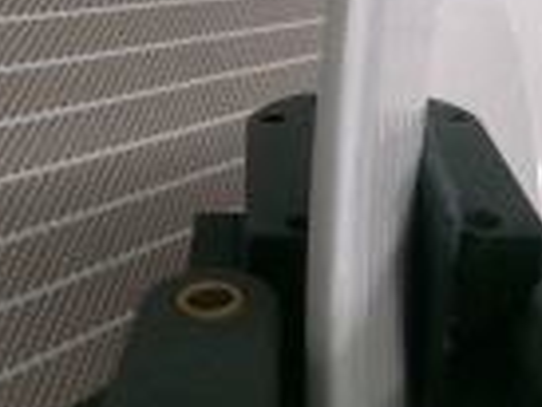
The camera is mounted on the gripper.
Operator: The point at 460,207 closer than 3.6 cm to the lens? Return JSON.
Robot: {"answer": false}
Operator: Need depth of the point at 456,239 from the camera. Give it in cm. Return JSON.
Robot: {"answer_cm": 7.9}
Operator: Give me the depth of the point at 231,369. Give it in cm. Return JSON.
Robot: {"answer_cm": 6.8}
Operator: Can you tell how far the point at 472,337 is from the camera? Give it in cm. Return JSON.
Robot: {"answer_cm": 8.2}
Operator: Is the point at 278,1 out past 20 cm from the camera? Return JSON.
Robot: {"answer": true}
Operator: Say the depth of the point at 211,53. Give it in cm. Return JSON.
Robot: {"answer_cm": 25.4}
